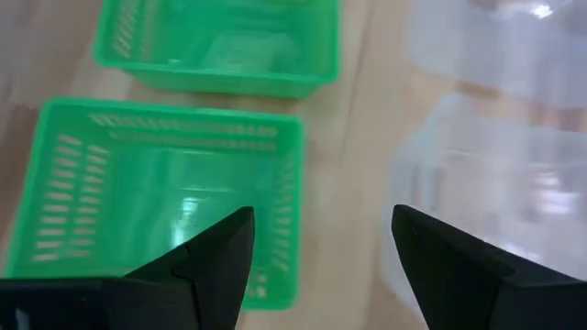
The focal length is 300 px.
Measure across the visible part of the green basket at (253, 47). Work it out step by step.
True span ≈ 15.8 cm
Edge pixels: (96, 49), (337, 49)
Span in the image = 337 - 96 = 241 px
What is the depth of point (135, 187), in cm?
22.2
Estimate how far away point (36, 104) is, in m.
0.226
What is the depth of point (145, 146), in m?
0.227
